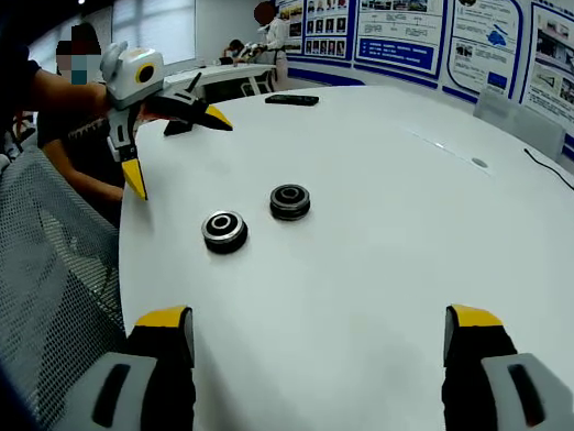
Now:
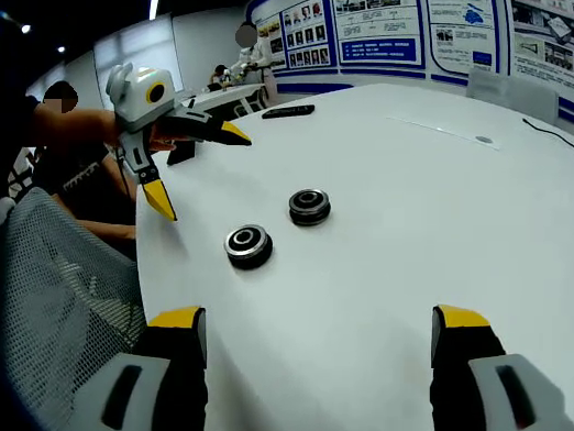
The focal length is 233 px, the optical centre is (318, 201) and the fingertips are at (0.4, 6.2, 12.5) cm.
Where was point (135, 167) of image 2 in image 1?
[117, 144]
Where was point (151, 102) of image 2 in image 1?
[140, 82]
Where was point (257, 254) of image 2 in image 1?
[232, 241]
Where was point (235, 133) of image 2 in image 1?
[219, 118]
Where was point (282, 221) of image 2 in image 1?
[260, 213]
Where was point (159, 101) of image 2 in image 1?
[148, 82]
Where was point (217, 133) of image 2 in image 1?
[201, 116]
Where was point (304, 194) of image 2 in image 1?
[286, 189]
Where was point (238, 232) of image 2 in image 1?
[216, 217]
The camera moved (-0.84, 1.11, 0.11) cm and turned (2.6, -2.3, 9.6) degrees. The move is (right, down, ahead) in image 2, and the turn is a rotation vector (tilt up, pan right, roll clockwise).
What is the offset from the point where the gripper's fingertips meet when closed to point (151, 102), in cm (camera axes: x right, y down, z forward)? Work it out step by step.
Match in image 1: (140, 82)
Lens distortion: too large to triangulate
Depth by eye ≈ 19.4 cm
Right of the camera ≈ -18.8 cm
Down from the camera ≈ -11.0 cm
From the fingertips = (right, down, depth) - fingertips = (-18.8, -11.0, 19.4) - (0.4, 6.2, 12.5) = (-19.2, -17.2, 6.9) cm
Between the fingers? no
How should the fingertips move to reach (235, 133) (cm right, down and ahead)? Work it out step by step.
Match in image 1: (219, 118)
Lens distortion: too large to triangulate
Depth by eye ≈ 28.3 cm
Right of the camera ≈ -10.9 cm
Down from the camera ≈ -8.8 cm
From the fingertips = (right, down, depth) - fingertips = (-10.9, -8.8, 28.3) - (0.4, 6.2, 12.5) = (-11.3, -15.0, 15.8) cm
Between the fingers? no
